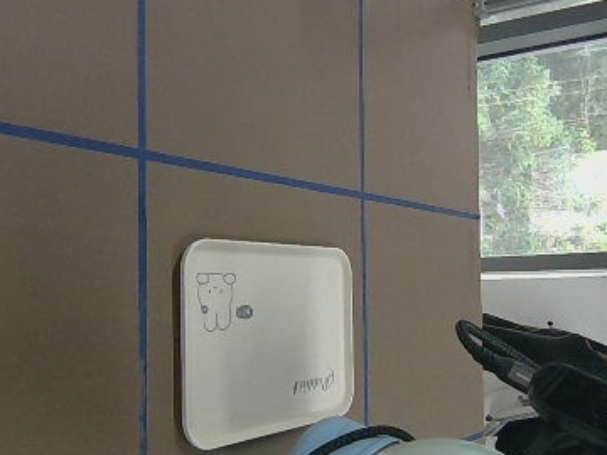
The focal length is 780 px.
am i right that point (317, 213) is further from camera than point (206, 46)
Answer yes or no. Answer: Yes
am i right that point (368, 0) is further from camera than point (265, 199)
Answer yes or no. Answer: Yes
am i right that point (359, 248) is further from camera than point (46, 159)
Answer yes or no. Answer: Yes
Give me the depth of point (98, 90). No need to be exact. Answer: 762 mm
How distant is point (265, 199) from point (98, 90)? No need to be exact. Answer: 252 mm
